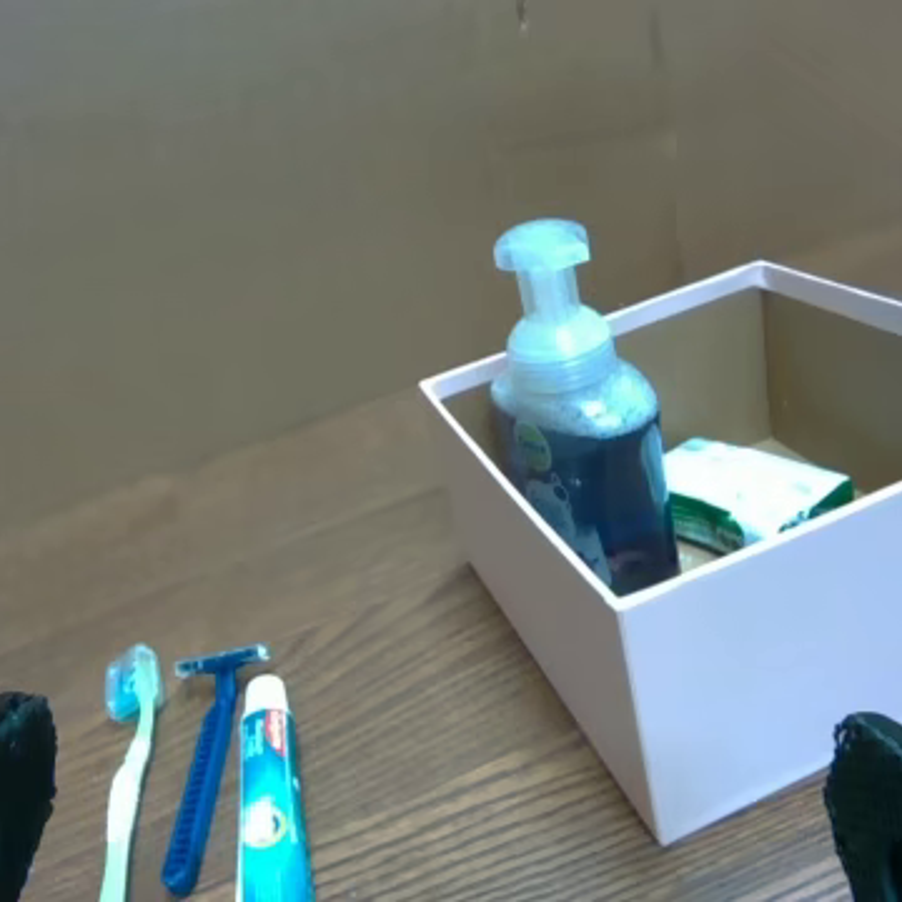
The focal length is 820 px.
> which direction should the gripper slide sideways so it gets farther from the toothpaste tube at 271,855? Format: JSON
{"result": "right"}
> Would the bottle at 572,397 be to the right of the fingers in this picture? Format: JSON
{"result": true}
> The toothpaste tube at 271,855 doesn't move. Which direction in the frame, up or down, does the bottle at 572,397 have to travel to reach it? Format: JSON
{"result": "down"}
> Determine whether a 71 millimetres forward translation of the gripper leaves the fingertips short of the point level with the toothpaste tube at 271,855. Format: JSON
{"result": true}
